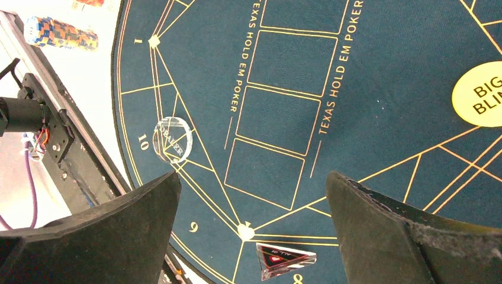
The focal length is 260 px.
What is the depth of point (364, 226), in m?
0.096
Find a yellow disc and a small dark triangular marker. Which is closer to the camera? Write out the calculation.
Yellow disc: pixel (476, 97), depth ≈ 20.2 cm
Small dark triangular marker: pixel (283, 260), depth ≈ 25.4 cm
Comparison: 20.2 < 25.4
Closer: yellow disc
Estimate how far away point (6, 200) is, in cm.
60.2
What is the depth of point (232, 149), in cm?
31.0
